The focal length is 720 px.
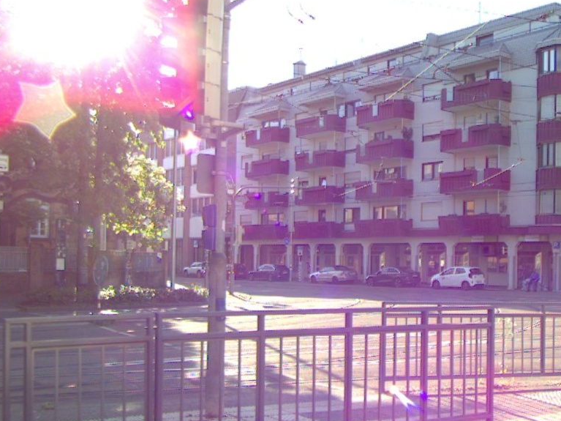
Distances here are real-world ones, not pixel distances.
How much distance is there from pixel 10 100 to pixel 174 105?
1993cm

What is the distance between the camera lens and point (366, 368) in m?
9.70

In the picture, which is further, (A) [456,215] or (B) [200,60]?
(A) [456,215]

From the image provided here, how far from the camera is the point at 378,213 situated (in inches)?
2090

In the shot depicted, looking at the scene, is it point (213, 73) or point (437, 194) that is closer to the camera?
point (213, 73)

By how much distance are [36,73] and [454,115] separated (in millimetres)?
32796

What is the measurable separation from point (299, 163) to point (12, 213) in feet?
88.1

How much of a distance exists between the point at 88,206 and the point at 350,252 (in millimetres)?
40512

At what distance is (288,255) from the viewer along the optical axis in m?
61.3

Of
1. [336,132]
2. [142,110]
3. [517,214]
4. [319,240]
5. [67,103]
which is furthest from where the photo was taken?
[319,240]

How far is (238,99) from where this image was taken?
71426 mm

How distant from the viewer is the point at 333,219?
5776cm

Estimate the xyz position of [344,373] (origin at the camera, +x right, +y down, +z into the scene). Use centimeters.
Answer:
(83, 201, 914)

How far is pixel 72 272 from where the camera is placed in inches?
1176

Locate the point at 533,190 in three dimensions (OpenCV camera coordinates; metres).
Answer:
(15.75, -1.19, 44.44)

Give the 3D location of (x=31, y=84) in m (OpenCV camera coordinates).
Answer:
(-8.00, -3.88, 23.71)

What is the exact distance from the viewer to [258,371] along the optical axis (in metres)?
9.48

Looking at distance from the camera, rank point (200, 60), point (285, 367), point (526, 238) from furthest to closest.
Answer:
point (526, 238)
point (285, 367)
point (200, 60)

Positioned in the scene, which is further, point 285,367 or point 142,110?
point 142,110

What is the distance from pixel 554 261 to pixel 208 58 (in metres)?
41.5

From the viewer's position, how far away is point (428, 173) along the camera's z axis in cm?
5141

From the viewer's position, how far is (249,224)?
66257 millimetres

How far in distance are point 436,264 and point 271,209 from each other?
58.3 ft
